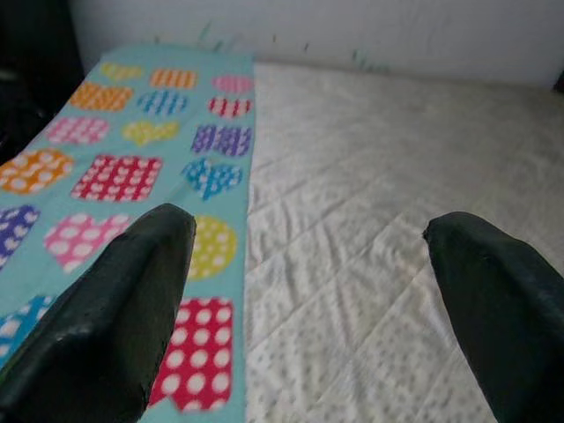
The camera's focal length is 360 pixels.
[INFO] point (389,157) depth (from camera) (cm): 90
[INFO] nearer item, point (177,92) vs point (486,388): point (486,388)
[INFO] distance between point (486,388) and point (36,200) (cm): 72
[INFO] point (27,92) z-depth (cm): 101
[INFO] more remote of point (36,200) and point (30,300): point (36,200)
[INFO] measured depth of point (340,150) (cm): 90
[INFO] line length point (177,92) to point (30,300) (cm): 71
